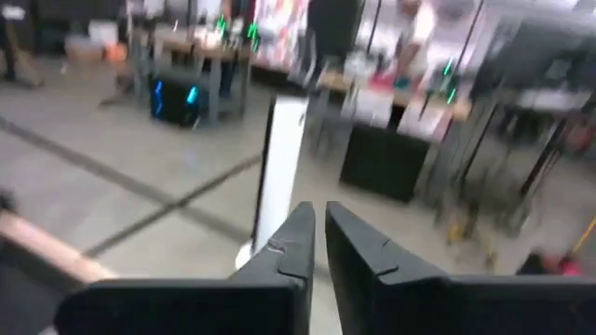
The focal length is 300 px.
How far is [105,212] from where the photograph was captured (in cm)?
182.0

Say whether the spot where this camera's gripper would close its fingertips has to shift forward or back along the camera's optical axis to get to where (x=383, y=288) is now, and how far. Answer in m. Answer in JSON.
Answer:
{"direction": "back", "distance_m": 0.052}

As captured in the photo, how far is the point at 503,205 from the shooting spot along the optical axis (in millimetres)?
2690

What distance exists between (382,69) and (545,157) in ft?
5.428

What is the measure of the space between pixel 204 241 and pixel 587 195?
13.426 ft

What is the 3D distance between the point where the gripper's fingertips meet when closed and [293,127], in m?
1.202

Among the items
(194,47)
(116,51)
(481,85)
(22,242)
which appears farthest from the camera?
(116,51)

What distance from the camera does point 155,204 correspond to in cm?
197.1

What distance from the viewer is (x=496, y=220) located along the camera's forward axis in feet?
8.343

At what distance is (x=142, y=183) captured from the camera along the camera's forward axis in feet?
7.037

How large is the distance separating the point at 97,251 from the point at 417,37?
10.204ft

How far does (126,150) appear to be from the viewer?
2.557m

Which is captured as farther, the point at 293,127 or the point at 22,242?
the point at 293,127

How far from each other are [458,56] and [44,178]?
366.0cm

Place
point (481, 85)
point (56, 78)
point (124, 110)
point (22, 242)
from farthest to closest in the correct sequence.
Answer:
point (56, 78) → point (124, 110) → point (481, 85) → point (22, 242)

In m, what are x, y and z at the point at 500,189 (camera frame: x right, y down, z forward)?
(1.978, 0.244, 2.905)

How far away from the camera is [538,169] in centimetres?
270.9

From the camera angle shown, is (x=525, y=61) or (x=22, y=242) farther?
(x=525, y=61)

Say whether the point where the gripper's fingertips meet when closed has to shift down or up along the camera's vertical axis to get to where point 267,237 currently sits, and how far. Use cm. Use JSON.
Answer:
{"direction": "down", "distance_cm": 35.4}

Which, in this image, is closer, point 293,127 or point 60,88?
point 293,127

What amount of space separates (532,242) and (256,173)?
7.365 feet

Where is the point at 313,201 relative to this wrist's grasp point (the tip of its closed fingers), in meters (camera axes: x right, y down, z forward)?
(0.122, 0.269, 2.239)

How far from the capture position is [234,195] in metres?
2.218

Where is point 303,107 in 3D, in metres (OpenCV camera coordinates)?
(0.029, -0.238, 1.274)

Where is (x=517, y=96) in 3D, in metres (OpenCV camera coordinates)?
(1.829, -0.562, 2.477)

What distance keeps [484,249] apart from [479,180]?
1.111 metres

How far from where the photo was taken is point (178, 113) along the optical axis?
3.116 meters
